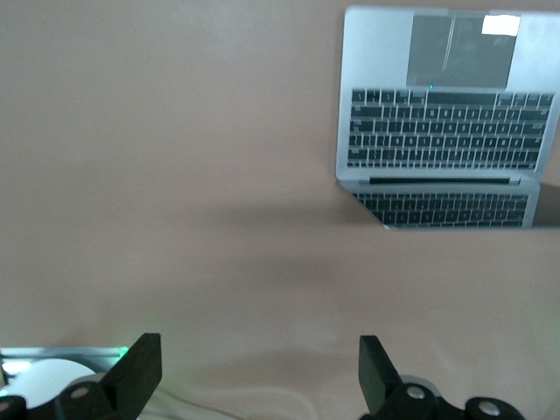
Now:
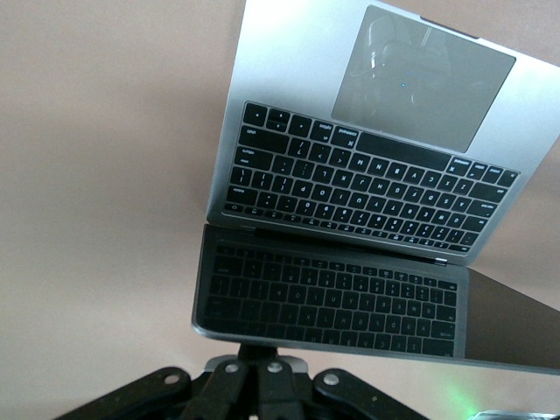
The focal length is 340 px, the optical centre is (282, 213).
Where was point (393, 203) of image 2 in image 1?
[463, 139]
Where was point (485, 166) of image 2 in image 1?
[524, 96]
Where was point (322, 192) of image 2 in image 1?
[411, 141]
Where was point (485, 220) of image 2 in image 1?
[539, 138]
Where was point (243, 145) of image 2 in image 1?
[354, 119]
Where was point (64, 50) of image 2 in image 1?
[245, 84]
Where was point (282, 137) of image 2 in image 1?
[377, 108]
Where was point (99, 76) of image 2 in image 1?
[264, 95]
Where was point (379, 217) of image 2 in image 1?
[455, 152]
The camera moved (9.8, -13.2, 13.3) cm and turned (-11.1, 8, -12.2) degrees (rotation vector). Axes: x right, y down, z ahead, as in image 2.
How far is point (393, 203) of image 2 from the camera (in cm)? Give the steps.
Same point in image 1: (463, 139)
Lens distortion: small
Corrected for the turn = (463, 139) rotated by (11.1, -8, 12.2) degrees = (431, 110)
Parallax in y = 110 - 203 = -93 px
Pixels from centre = 110 - 213 = -103 px
Depth = (focal length · move down - pixels from centre · move ahead) / parallax = (340 · (-13.2) - (-103) · 13.3) / (-93) = (-4488 - (-1369.9)) / (-93) = -3118.1 / (-93) = 33.5 cm
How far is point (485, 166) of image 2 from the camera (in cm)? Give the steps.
Same point in image 1: (524, 96)
Lens distortion: small
Corrected for the turn = (524, 96) rotated by (11.1, -8, 12.2) degrees = (497, 82)
Parallax in y = 82 - 166 = -84 px
Pixels from centre = 82 - 213 = -131 px
Depth = (focal length · move down - pixels from centre · move ahead) / parallax = (340 · (-13.2) - (-131) · 13.3) / (-84) = (-4488 - (-1742.3)) / (-84) = -2745.7 / (-84) = 32.7 cm
